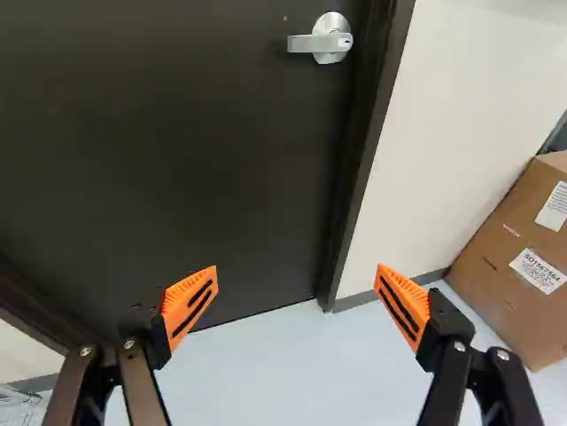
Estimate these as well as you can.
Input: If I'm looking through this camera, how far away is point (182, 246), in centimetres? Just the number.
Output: 64.8
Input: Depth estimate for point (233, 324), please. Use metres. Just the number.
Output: 0.971
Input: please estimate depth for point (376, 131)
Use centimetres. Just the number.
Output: 47.5
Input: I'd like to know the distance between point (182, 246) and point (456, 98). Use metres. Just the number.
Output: 0.823
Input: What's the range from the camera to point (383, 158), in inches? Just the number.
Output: 21.3
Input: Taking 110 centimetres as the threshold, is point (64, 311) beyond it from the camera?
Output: Nope
